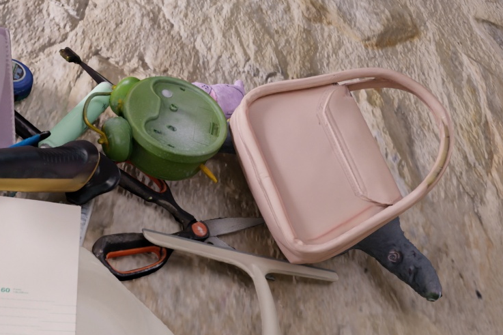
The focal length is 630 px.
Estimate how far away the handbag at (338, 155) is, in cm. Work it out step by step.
Endpoints: (233, 141), (452, 141)
Real size ≈ 24.0 cm
Apparent size = 452 - 233 = 219 px
Depth = focal length · real size / apparent size = 630 · 24.0 / 219 = 69.0 cm
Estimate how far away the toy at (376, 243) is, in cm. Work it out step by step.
Endpoints: (228, 133), (439, 277)
Real size ≈ 30.7 cm
Apparent size = √((439 - 228)² + (277 - 133)²) = 255 px
Depth = focal length · real size / apparent size = 630 · 30.7 / 255 = 75.8 cm
